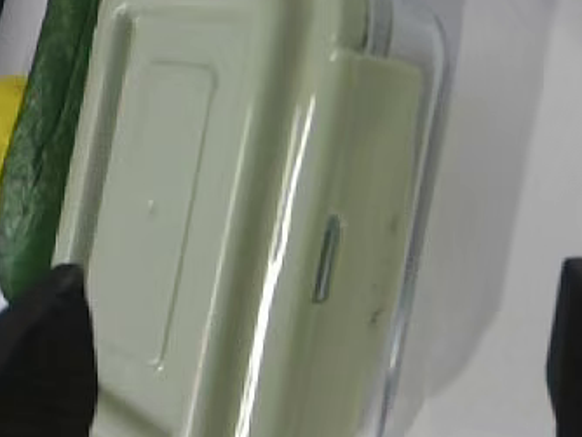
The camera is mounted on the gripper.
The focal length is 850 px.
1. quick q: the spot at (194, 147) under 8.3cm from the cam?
nope
